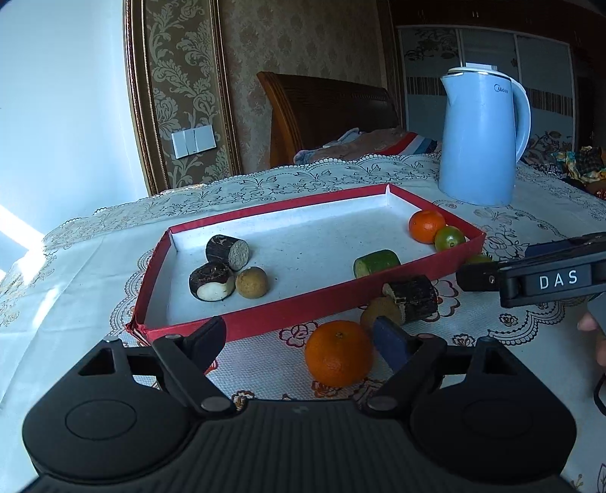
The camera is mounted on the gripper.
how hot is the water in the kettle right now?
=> i can't tell from a photo how hot any water in the kettle is, or if there's any in it.
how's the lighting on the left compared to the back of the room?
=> bright left, darker back
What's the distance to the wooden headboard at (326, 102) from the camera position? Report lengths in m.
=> roughly 1.439 m
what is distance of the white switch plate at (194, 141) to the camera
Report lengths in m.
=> roughly 0.889 m
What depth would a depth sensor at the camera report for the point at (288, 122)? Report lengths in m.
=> roughly 1.167 m
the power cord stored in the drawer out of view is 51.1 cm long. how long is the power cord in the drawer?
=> going by the note, the power cord is 51.1 cm long.
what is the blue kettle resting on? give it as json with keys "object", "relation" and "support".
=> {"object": "blue kettle", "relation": "on", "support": "table with a patterned tablecloth"}
